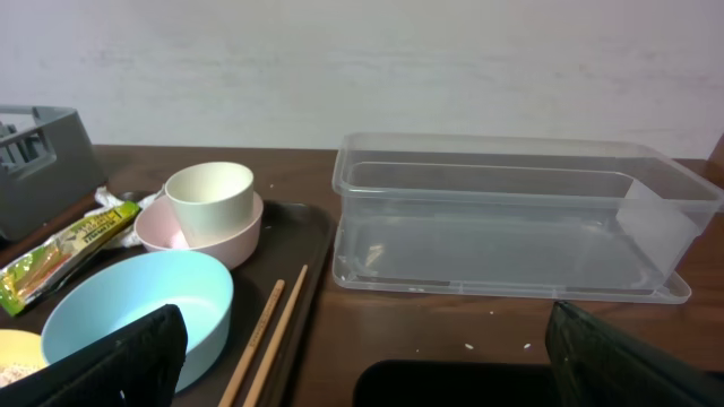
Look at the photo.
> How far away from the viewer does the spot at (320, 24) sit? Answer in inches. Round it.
20
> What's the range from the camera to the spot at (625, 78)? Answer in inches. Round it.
21
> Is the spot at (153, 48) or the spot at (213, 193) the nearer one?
spot at (213, 193)
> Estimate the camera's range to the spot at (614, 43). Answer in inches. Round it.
20
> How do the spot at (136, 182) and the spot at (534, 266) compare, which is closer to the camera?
spot at (534, 266)
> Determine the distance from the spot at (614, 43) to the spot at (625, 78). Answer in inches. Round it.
2
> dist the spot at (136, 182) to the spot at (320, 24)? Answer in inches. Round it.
13
